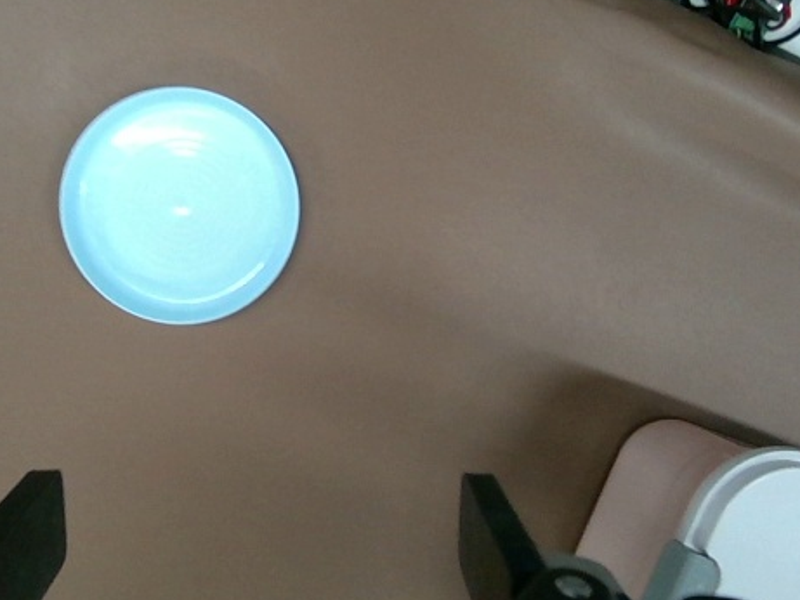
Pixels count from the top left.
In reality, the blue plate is 0.19 meters wide.
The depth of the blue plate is 0.54 meters.
